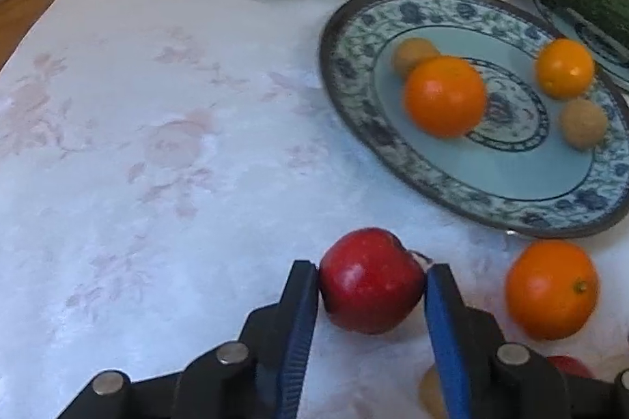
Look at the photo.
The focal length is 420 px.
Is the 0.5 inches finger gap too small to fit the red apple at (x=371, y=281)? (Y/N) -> Y.
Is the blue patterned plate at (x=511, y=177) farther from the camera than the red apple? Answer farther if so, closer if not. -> Farther.
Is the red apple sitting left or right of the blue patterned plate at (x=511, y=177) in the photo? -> Left.
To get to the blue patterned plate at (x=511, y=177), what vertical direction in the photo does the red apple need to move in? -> Up.
